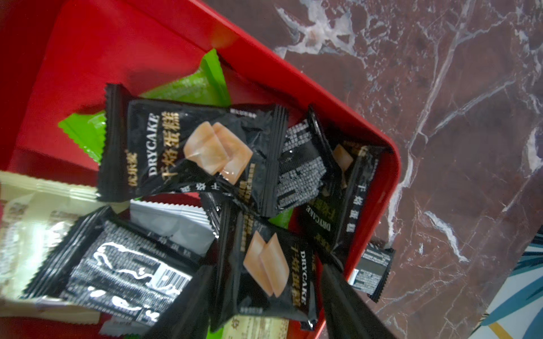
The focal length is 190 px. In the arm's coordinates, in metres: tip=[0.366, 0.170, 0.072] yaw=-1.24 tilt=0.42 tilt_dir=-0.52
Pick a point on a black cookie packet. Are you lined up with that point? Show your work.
Black cookie packet: at (264, 273)
Going straight down, the gripper lands at: (266, 272)
Offset right in the picture ≈ 0.000 m
Offset up in the picture ≈ -0.001 m
Picture right, in the arm's axes = (cos(yaw), sin(yaw)) = (cos(-1.24), sin(-1.24)) = (0.325, -0.946)
Picture up, in the arm's axes = (-sin(yaw), cos(yaw)) = (0.946, 0.325)
Move = offset right × picture right + offset up × picture up = 0.000 × (0.325, -0.946) + (-0.001) × (0.946, 0.325) = (-0.001, 0.000) m
Target = tip + move = (0.366, 0.170) + (-0.001, 0.000) = (0.365, 0.170) m
Length of the move = √((-0.001)² + 0.000²) = 0.001 m
Lined up (within 0.02 m)? 0.001 < 0.02, so yes
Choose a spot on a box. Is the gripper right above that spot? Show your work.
Box: at (117, 44)
Going straight down, the gripper lands at: (266, 272)
Offset right in the picture ≈ -0.069 m
Offset up in the picture ≈ 0.108 m
Picture right, in the arm's axes = (cos(yaw), sin(yaw)) = (cos(-1.24), sin(-1.24)) = (0.325, -0.946)
Picture up, in the arm's axes = (-sin(yaw), cos(yaw)) = (0.946, 0.325)
Move = offset right × picture right + offset up × picture up = -0.069 × (0.325, -0.946) + 0.108 × (0.946, 0.325) = (0.080, 0.100) m
Target = tip + move = (0.366, 0.170) + (0.080, 0.100) = (0.446, 0.270) m
Length of the move = √(0.080² + 0.100²) = 0.128 m
Lined up (within 0.02 m)? 0.128 ≥ 0.02, so no
